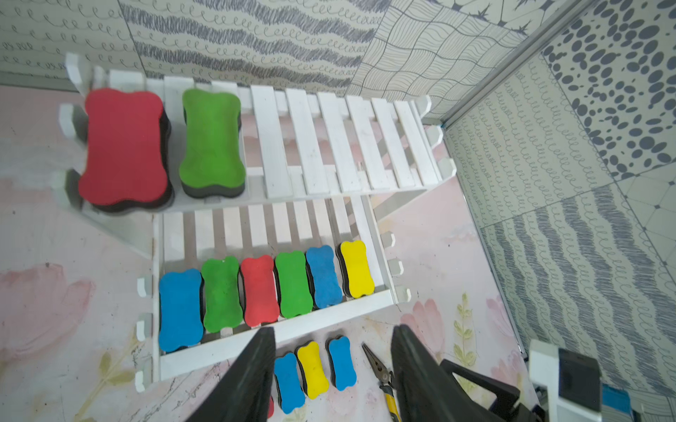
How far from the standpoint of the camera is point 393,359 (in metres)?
0.096

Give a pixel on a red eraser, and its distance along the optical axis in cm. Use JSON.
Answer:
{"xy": [124, 146], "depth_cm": 13.5}

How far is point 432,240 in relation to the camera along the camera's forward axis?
58.3 centimetres

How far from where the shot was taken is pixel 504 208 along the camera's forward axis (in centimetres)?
65.4

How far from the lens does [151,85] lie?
177mm

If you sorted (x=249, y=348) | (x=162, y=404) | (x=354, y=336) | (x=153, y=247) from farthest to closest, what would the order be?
(x=354, y=336)
(x=162, y=404)
(x=153, y=247)
(x=249, y=348)

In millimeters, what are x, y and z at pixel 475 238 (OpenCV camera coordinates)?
(381, 83, 638)

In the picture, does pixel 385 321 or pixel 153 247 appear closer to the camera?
pixel 153 247

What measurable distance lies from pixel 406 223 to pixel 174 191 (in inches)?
19.89

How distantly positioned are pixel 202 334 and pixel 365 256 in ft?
0.683

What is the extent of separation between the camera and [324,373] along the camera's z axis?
1.257 ft

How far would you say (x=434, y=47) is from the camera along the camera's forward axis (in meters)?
0.525

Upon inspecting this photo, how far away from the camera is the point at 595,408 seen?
7.45 inches

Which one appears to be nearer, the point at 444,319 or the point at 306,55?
the point at 306,55

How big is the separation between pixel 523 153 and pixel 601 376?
1.819ft

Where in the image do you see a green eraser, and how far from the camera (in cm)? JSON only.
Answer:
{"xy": [212, 142], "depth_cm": 15.3}

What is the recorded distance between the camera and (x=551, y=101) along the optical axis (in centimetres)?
54.6

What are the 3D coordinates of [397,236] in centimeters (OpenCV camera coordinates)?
(14.8, 6.6, 55.0)

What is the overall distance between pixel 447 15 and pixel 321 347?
63.0 cm
